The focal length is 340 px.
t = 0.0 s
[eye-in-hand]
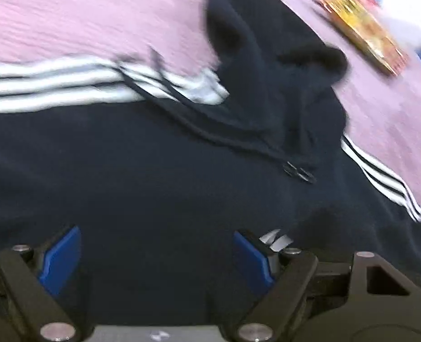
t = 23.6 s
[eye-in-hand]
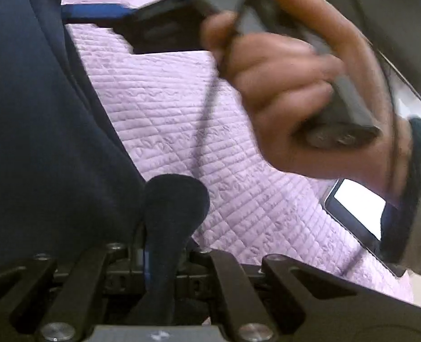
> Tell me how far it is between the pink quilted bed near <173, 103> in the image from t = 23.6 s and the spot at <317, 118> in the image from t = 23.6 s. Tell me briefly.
Around 0.218 m, point to point.
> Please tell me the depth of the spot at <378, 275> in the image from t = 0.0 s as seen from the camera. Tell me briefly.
Maybe 0.089 m.
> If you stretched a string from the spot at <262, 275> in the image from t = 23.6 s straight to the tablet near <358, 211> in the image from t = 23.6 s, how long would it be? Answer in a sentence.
They're about 0.459 m apart.
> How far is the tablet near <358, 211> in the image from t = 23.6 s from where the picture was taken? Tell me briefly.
Around 0.498 m.
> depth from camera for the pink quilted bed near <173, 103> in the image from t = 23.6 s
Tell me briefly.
Around 0.357 m.
